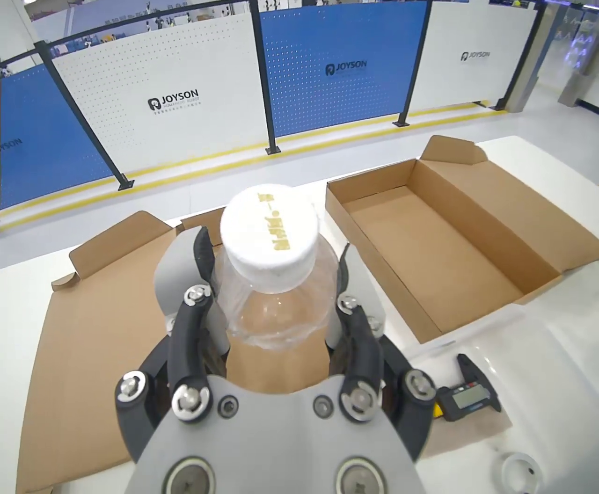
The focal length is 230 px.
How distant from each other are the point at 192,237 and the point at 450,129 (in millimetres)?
3191

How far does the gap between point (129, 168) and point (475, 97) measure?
13.054 ft

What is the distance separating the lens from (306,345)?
31.3 centimetres

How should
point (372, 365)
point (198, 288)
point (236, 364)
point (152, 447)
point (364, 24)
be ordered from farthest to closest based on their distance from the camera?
point (364, 24) > point (236, 364) > point (198, 288) > point (372, 365) > point (152, 447)

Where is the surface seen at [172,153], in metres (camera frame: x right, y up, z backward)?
(-1.055, 0.911, -2.084)

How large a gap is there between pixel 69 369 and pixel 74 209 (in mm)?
2362

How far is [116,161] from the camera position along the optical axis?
6.474ft

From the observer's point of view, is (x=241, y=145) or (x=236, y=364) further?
(x=241, y=145)

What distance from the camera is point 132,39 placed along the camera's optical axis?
140.9 centimetres

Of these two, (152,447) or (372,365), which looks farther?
(372,365)

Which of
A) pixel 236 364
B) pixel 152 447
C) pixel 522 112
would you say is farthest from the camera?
pixel 522 112

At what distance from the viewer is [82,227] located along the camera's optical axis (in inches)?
69.91

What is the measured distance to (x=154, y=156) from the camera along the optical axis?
2.05 m

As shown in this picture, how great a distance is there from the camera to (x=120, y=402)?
0.211 feet

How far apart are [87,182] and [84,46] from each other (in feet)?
3.77

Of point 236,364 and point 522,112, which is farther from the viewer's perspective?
point 522,112

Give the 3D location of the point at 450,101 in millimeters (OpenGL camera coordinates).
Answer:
(1962, 1742, -2483)

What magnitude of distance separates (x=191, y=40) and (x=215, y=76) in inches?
10.83

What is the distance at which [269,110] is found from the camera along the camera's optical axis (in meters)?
2.02

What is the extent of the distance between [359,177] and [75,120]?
92.32 inches

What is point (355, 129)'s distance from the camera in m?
2.41

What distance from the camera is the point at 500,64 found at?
2.25 m

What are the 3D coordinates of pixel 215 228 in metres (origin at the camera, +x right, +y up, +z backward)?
(-0.128, 0.040, -0.415)
